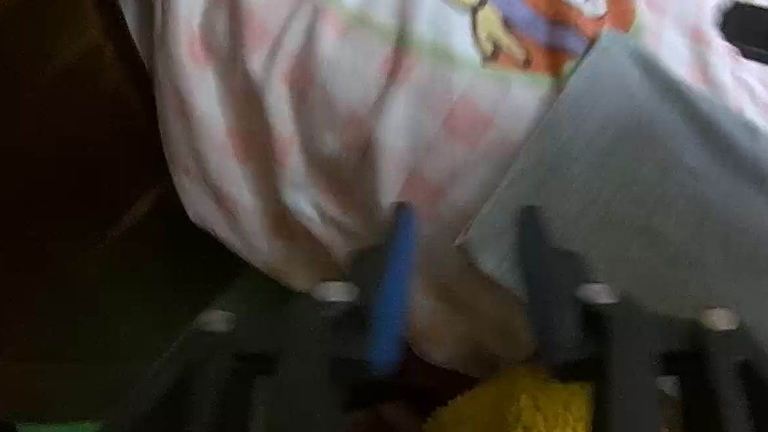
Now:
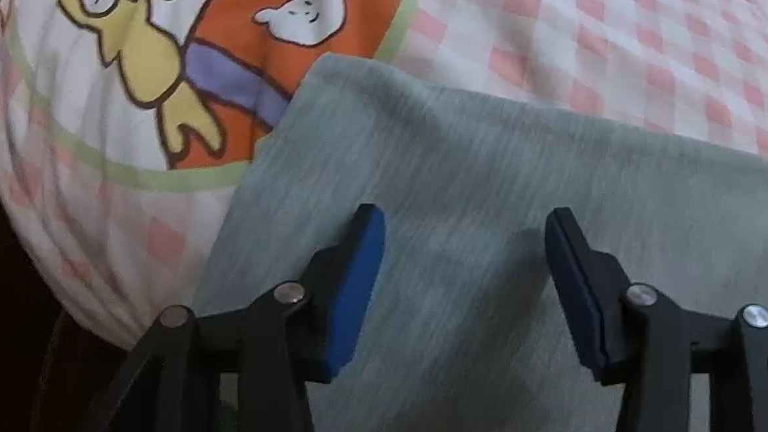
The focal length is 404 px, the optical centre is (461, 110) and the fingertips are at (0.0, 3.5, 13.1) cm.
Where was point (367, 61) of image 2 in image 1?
[634, 42]
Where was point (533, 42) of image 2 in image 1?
[710, 65]
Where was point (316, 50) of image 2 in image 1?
[596, 21]
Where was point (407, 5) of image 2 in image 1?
[637, 14]
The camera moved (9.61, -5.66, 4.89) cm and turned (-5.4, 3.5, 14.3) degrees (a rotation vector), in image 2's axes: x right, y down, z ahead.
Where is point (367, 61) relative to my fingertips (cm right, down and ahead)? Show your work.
Same point in image 1: (634, 42)
Lens distortion: too large to triangulate
Depth by eye ≈ 13.7 cm
Right of the camera = (x − centre x) × depth / focal length = (367 − 461) × 13.7 / 404 = -3.2 cm
Down from the camera = (y − centre y) × depth / focal length = (61 − 110) × 13.7 / 404 = -1.7 cm
From the fingertips = (right, down, depth) − fingertips = (-3.2, -1.7, 13.7) − (0.0, 3.5, 13.1) = (-3.2, -5.2, 0.6) cm
Between the fingers? no
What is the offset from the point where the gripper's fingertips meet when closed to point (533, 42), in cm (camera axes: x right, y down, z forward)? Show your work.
Same point in image 1: (710, 65)
Lens distortion: too large to triangulate
Depth by eye ≈ 17.1 cm
Right of the camera = (x − centre x) × depth / focal length = (533 − 461) × 17.1 / 404 = 3.0 cm
Down from the camera = (y − centre y) × depth / focal length = (42 − 110) × 17.1 / 404 = -2.9 cm
From the fingertips = (right, down, depth) − fingertips = (3.0, -2.9, 17.1) − (0.0, 3.5, 13.1) = (3.0, -6.4, 4.0) cm
Between the fingers? no
